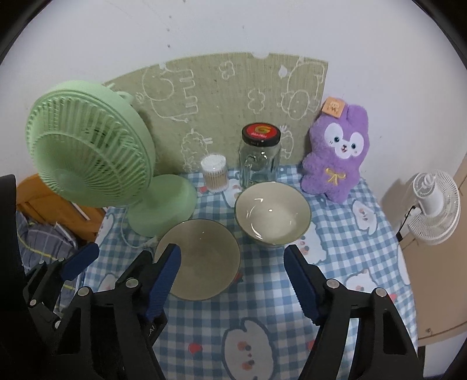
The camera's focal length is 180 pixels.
### Standing equally far from each, which of the purple plush or the cotton swab tub @ (214, 172) would call for the longer focal length to fill the shot?
the cotton swab tub

### If a claw at its widest opening fit the purple plush with no room to spare, could it pick up the cotton swab tub @ (214, 172)?
yes

### To push the purple plush off the farther of the photo's left and right edges, which side of it do I poke, right or left?
right

